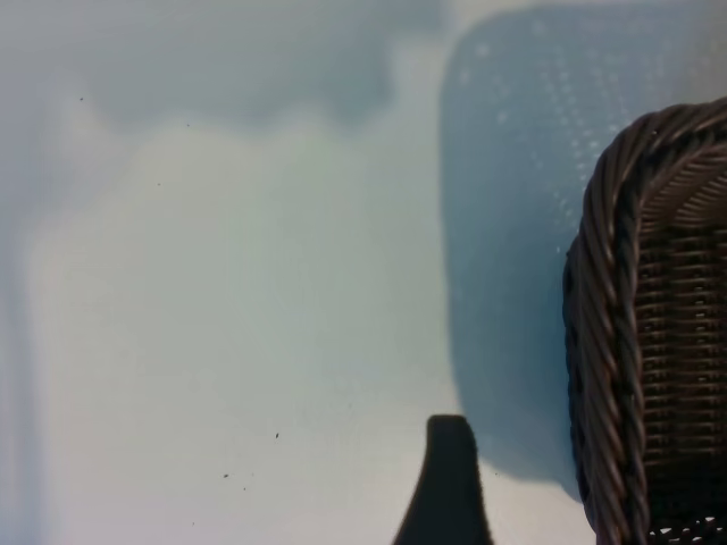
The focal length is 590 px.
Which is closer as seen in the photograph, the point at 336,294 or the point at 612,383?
the point at 612,383

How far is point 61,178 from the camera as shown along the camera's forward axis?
5.94 inches

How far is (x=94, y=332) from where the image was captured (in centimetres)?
15.6

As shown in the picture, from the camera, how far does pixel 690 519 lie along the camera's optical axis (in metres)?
0.163

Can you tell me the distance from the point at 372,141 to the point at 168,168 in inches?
2.12

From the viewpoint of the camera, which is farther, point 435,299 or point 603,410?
point 435,299

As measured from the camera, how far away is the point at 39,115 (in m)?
0.149

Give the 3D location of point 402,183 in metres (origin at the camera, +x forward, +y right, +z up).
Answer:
(0.160, 0.009, 0.020)

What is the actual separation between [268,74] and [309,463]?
0.352ft

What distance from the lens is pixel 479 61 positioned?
15.8 centimetres

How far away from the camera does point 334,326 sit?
163 mm

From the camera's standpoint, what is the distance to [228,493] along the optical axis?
0.165 m

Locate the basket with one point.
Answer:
(637, 330)

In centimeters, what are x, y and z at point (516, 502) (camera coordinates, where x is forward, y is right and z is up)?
(17.3, 4.3, -7.2)

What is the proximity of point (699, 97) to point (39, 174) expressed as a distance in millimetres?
178

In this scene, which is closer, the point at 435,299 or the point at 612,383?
the point at 612,383

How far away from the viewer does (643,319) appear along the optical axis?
15.9cm
